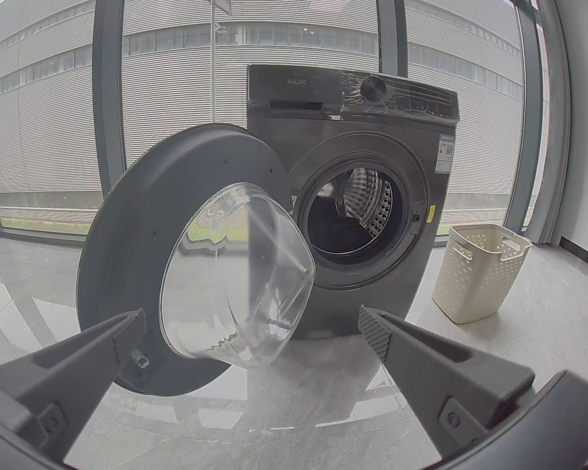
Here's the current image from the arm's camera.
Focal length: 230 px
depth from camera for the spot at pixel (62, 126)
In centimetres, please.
78.4 centimetres
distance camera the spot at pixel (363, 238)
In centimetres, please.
75.1 centimetres
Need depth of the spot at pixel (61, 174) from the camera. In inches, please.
35.6 inches
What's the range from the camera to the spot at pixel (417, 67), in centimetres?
99.8 centimetres
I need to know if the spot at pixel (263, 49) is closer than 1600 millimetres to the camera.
yes
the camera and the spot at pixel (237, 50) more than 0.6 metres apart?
yes
